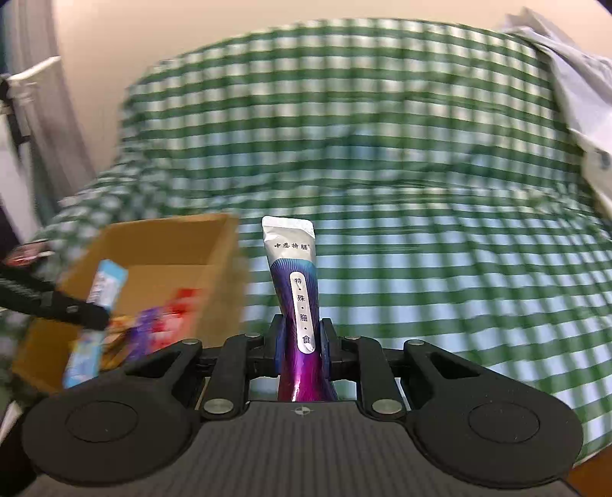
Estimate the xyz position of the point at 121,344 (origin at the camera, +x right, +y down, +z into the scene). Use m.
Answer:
(-0.271, 0.133, 0.350)

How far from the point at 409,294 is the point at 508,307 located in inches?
6.63

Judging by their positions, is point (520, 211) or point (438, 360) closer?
point (438, 360)

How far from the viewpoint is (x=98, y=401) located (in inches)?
1.88

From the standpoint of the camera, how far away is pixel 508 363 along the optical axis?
0.946 ft

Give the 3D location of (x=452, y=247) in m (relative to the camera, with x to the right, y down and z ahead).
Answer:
(0.275, -0.015, 0.479)

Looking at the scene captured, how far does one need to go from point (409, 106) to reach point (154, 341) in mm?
673

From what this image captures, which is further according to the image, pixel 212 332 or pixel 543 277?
pixel 543 277

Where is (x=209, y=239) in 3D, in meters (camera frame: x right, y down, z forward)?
(-0.159, -0.027, 0.462)

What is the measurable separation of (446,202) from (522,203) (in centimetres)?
21.4

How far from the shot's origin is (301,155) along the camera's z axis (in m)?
0.639

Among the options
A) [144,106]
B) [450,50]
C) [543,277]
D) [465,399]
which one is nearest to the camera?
[465,399]

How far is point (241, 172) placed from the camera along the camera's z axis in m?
0.681

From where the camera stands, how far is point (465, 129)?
548mm

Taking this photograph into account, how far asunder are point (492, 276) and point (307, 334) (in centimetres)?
43.2

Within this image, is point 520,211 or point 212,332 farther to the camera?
point 520,211

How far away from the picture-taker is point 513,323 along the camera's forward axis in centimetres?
33.5

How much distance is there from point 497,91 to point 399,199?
399 millimetres

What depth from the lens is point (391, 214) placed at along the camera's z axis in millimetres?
586

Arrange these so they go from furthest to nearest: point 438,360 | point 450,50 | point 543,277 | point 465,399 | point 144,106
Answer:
point 144,106 > point 450,50 > point 543,277 > point 438,360 > point 465,399

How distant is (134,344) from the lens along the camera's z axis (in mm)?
336

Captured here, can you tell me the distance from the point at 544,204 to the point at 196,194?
90.0 centimetres

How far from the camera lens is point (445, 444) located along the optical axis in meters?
0.041
